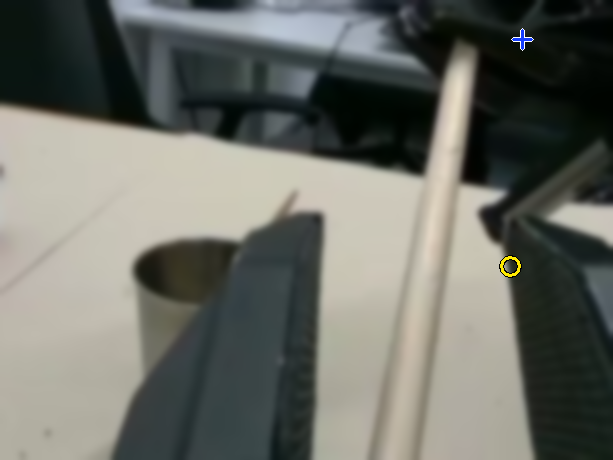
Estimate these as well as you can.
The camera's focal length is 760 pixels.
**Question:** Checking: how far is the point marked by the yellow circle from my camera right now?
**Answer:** 3.9 in

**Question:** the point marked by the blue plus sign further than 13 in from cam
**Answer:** No

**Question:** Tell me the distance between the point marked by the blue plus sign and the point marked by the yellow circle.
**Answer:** 2.3 in

